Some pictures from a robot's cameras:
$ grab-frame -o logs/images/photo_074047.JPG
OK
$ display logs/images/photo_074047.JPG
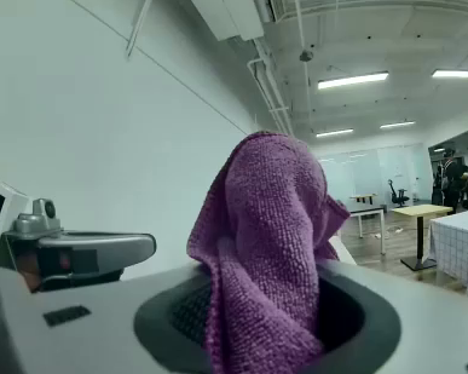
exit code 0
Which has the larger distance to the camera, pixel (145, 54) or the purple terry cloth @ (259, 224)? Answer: Pixel (145, 54)
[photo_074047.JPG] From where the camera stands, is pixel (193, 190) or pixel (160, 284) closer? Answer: Pixel (160, 284)
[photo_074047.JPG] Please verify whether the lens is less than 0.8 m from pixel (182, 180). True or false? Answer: False
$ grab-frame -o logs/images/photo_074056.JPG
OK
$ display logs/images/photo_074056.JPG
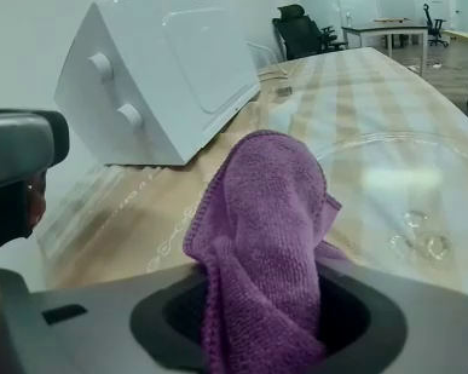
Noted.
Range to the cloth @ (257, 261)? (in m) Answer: ~0.07 m
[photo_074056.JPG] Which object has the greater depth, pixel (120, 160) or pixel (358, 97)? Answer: Pixel (120, 160)
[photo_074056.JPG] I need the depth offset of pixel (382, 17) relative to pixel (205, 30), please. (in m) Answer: ~2.29 m
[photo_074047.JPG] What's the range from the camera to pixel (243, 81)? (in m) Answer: ~2.88 m
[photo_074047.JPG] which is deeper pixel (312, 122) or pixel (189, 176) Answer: Pixel (312, 122)
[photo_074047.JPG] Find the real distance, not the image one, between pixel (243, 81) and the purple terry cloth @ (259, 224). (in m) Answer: ~3.37 m
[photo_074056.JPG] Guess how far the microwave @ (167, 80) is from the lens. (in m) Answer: ~0.22 m
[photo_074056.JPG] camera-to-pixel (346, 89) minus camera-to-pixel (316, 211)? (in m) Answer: ~0.21 m
